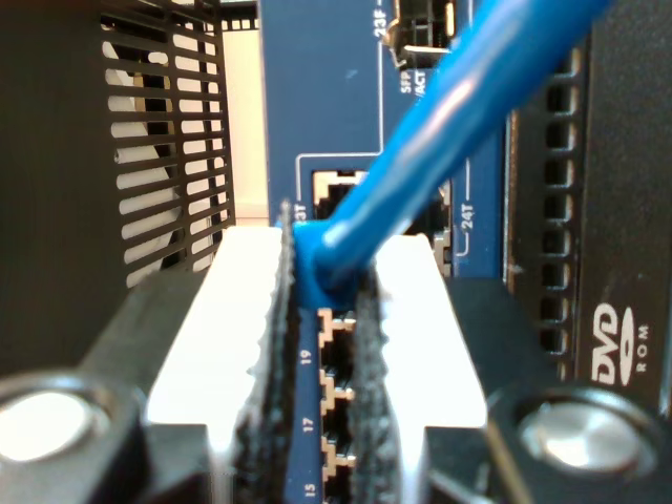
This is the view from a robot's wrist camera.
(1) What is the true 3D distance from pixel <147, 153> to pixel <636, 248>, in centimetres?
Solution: 34.3 cm
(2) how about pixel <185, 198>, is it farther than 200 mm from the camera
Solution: yes
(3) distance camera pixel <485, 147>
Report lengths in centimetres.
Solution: 11.1 cm
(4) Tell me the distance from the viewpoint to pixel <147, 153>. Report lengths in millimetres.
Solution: 395 mm
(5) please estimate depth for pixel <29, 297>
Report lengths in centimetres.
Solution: 29.1 cm
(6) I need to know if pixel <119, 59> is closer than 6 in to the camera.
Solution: no
